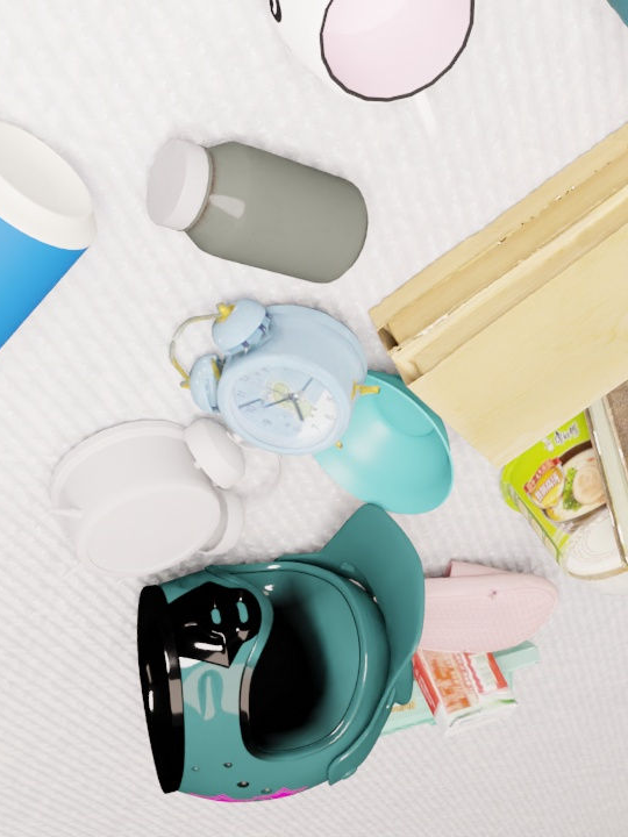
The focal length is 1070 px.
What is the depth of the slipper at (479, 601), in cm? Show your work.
Edges: (424, 601), (557, 601)
Actual size parallel to the image plane ≈ 12.1 cm
Size in pixels = 557 − 424 = 133 px
Depth = focal length × actual size / size in pixels = 1070 × 12.1 / 133 = 97.3 cm
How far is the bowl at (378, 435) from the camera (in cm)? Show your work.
Edges: (349, 421), (452, 489)
Actual size parallel to the image plane ≈ 8.4 cm
Size in pixels = √((452 − 349)² + (489 − 421)²) = 123 px
Depth = focal length × actual size / size in pixels = 1070 × 8.4 / 123 = 73.1 cm
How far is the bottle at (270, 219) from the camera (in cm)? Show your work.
Edges: (149, 173), (364, 245)
Actual size parallel to the image plane ≈ 11.8 cm
Size in pixels = √((364 − 149)² + (245 − 173)²) = 227 px
Depth = focal length × actual size / size in pixels = 1070 × 11.8 / 227 = 55.6 cm
